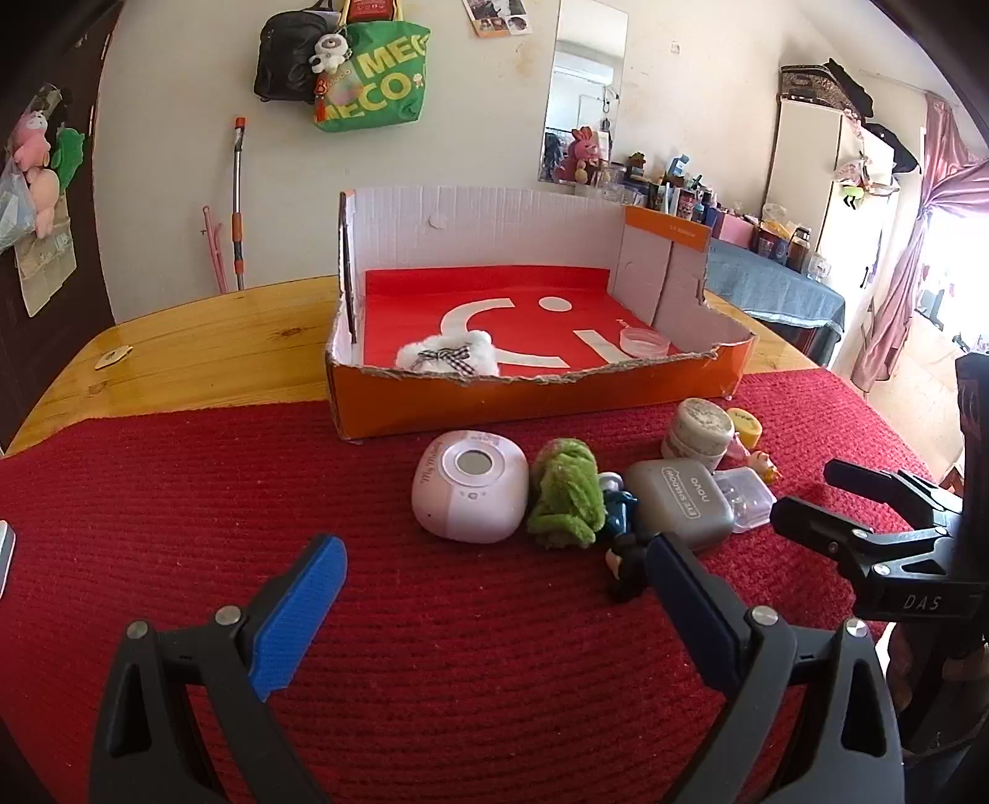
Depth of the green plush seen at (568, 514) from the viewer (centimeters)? about 13.1 centimeters
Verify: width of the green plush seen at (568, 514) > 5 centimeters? no
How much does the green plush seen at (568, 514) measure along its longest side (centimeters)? about 4.3 centimeters
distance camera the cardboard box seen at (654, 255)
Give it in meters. about 0.313 meters
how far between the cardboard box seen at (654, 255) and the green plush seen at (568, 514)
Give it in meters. about 0.295 meters
